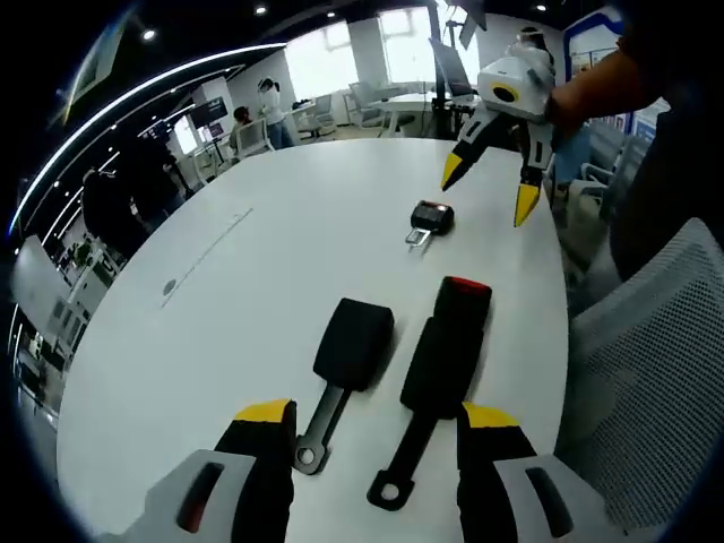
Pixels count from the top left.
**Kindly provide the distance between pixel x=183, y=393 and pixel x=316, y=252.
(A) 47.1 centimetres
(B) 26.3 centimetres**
(B) 26.3 centimetres

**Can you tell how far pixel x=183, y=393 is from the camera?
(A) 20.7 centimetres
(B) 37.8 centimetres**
(A) 20.7 centimetres

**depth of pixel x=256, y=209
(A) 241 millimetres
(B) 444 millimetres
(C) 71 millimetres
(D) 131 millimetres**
(B) 444 millimetres

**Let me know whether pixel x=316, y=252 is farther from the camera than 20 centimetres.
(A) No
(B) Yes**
(B) Yes

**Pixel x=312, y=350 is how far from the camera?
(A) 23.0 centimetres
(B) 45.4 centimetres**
(A) 23.0 centimetres

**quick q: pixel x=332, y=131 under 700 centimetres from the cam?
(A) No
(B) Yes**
(B) Yes

